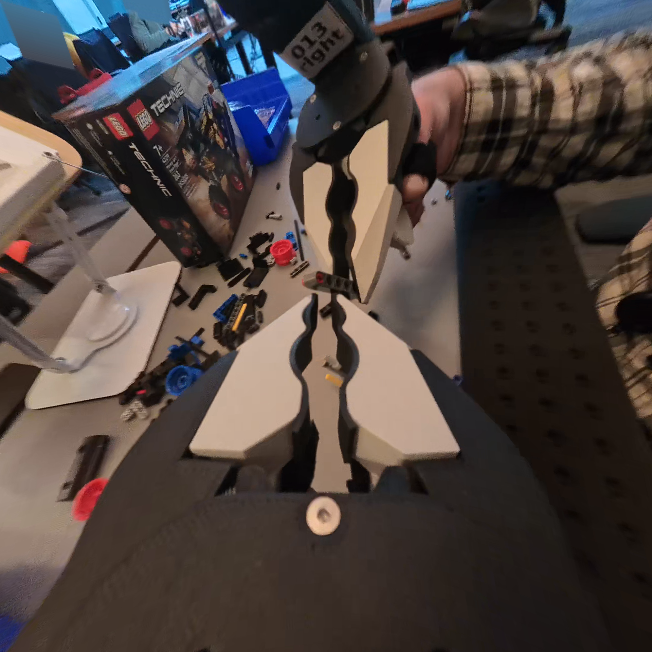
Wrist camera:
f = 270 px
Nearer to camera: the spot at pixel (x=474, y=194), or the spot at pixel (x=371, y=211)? the spot at pixel (x=371, y=211)
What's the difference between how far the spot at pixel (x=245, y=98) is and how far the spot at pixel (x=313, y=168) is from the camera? 45.5 cm
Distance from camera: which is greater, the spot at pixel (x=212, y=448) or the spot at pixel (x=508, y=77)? the spot at pixel (x=508, y=77)
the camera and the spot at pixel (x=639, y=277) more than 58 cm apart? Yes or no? no
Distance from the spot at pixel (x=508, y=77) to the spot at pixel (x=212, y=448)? 32.1 cm
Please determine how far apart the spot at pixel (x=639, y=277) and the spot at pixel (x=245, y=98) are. 78.2 cm
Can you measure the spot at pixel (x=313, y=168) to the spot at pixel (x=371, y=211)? 6.5 cm
